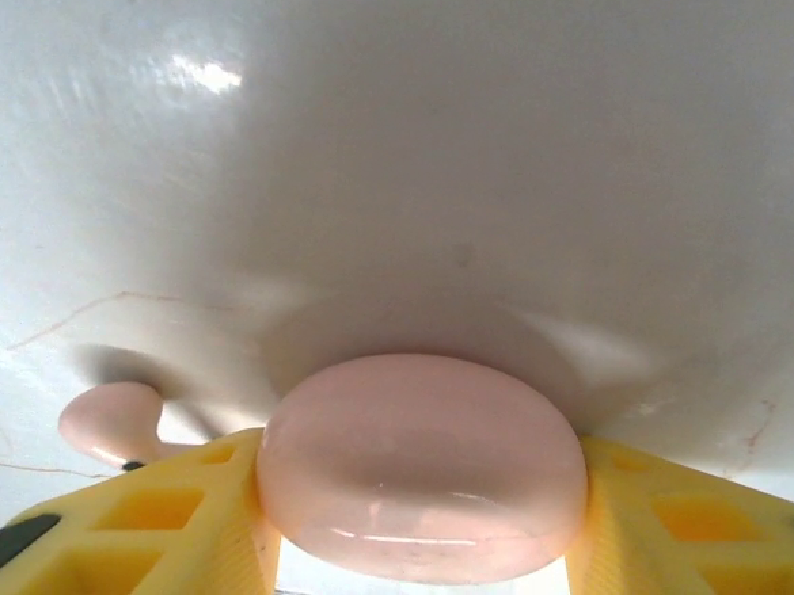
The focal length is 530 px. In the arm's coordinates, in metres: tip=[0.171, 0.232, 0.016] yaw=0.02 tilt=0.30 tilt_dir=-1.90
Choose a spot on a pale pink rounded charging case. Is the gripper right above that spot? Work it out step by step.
Pale pink rounded charging case: at (425, 469)
Going straight down, the gripper lands at: (425, 460)
Error right in the picture ≈ 0.002 m
Error up in the picture ≈ 0.026 m
Picture right, in the arm's axes = (cos(yaw), sin(yaw)) = (cos(0.02), sin(0.02)) = (1.000, 0.020)
Picture up, in the arm's axes = (-sin(yaw), cos(yaw)) = (-0.020, 1.000)
Move = error right × picture right + error up × picture up = 0.002 × (1.000, 0.020) + 0.026 × (-0.020, 1.000) = (0.001, 0.026) m
Target = tip + move = (0.171, 0.232) + (0.001, 0.026) = (0.172, 0.258) m
Distance to move = √(0.001² + 0.026²) = 0.026 m
Lined up (within 0.02 m)? 0.026 ≥ 0.02, so no
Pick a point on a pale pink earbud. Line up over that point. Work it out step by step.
Pale pink earbud: at (111, 422)
Going straight down, the gripper lands at: (425, 460)
Error right in the picture ≈ -0.052 m
Error up in the picture ≈ 0.011 m
Picture right, in the arm's axes = (cos(yaw), sin(yaw)) = (cos(0.02), sin(0.02)) = (1.000, 0.020)
Picture up, in the arm's axes = (-sin(yaw), cos(yaw)) = (-0.020, 1.000)
Move = error right × picture right + error up × picture up = -0.052 × (1.000, 0.020) + 0.011 × (-0.020, 1.000) = (-0.052, 0.010) m
Target = tip + move = (0.171, 0.232) + (-0.052, 0.010) = (0.119, 0.242) m
Distance to move = √((-0.052)² + 0.010²) = 0.053 m
Lined up already (within 0.02 m)? 0.053 ≥ 0.02, so no
